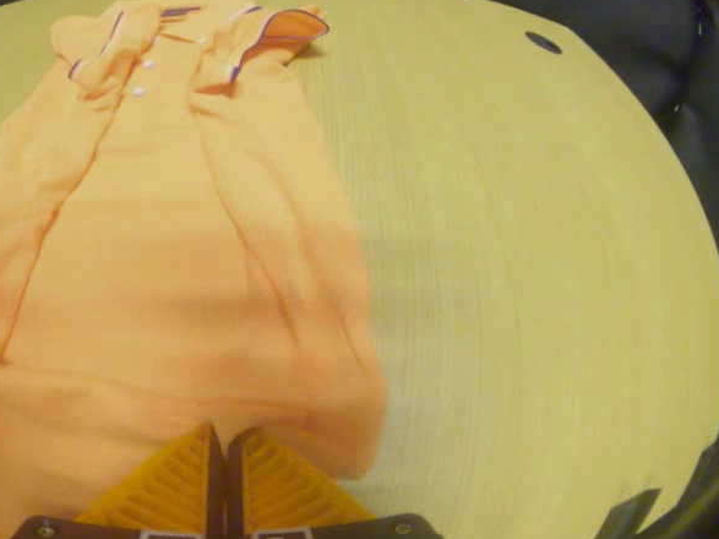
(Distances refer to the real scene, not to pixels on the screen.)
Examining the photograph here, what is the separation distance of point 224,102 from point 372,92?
0.363 ft

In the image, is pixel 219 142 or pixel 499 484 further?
pixel 219 142

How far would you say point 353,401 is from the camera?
16.2 cm

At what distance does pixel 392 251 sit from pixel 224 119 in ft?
0.440

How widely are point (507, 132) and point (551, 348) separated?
17.8cm

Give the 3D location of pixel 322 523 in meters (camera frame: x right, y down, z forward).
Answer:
(-0.002, 0.073, 0.081)

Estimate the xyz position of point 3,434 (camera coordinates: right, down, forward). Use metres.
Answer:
(-0.158, 0.096, 0.113)

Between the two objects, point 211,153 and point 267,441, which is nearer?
point 267,441

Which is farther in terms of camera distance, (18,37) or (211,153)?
(18,37)

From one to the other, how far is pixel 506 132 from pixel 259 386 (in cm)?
26.2

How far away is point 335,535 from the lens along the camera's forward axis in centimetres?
6.9

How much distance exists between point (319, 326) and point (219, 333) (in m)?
0.045

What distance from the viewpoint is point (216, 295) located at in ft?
0.559

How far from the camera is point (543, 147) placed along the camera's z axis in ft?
0.909

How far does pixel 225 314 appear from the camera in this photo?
16.8cm

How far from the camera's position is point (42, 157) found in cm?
17.7

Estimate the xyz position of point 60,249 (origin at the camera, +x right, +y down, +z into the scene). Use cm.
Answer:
(-15.2, -1.2, 16.0)

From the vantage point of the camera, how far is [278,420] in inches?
5.98

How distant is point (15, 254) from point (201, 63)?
0.185 metres

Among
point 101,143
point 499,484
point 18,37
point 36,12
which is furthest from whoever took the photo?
point 36,12

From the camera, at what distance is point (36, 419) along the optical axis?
0.122 metres

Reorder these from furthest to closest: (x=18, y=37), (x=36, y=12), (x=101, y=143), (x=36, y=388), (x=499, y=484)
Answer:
1. (x=36, y=12)
2. (x=18, y=37)
3. (x=101, y=143)
4. (x=499, y=484)
5. (x=36, y=388)

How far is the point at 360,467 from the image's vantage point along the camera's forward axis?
15.3 centimetres
